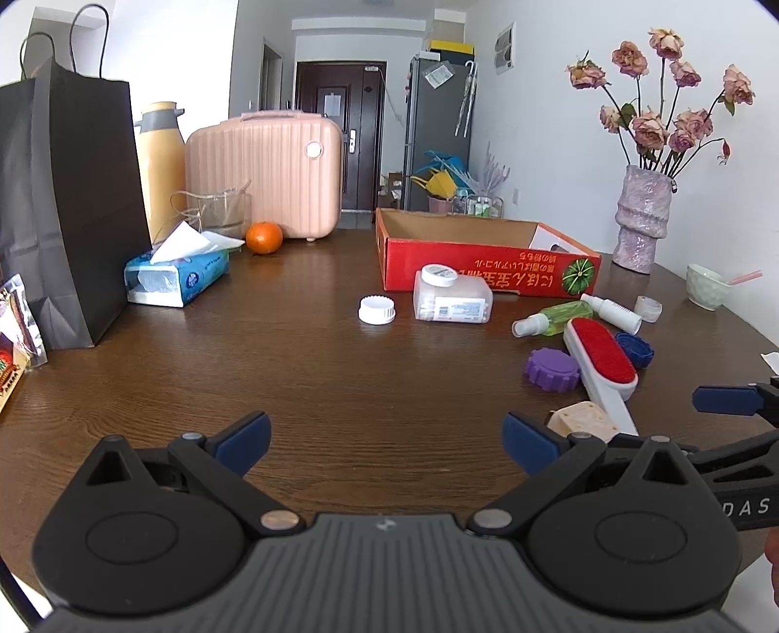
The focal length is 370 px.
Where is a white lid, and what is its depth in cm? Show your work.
Pixel: (439, 275)
Opposite edges: (421, 269), (455, 281)
Size in pixels = √((455 - 421)² + (281 - 269)²) = 36 px
Real size ≈ 3.9 cm
Distance from the camera = focal length × real size / size in pixels = 370 × 3.9 / 36 = 40.1 cm
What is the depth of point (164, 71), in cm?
199.1
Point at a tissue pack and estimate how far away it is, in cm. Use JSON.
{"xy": [171, 284], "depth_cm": 38.9}
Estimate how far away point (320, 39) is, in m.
3.624
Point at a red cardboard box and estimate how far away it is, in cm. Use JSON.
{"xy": [526, 258], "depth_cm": 46.5}
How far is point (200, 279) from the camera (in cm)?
42.8
